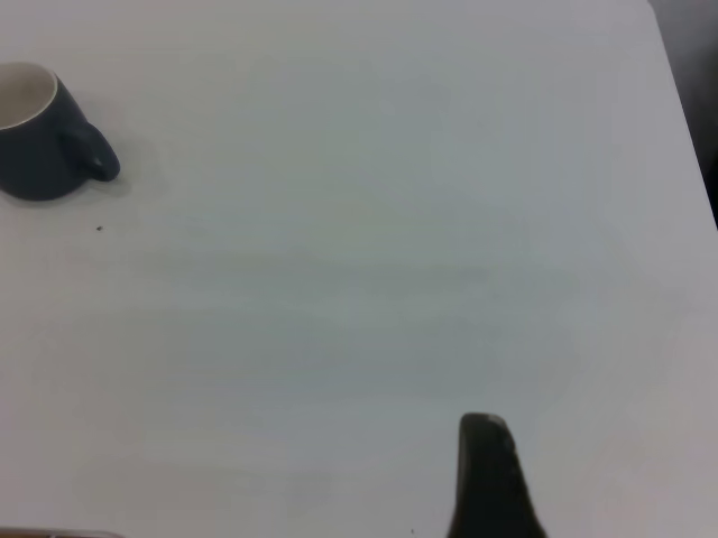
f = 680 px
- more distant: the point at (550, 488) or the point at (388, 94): the point at (388, 94)
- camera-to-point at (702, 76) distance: 86.5 centimeters
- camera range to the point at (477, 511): 9.4 centimeters
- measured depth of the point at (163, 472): 46.5 centimeters
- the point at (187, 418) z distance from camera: 48.5 centimeters
